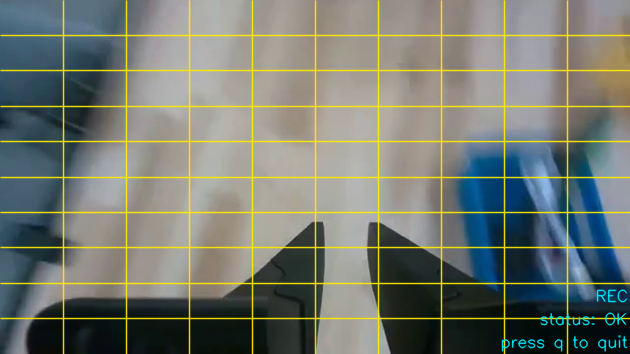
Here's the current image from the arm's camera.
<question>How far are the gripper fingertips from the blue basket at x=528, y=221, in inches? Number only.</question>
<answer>10.7</answer>
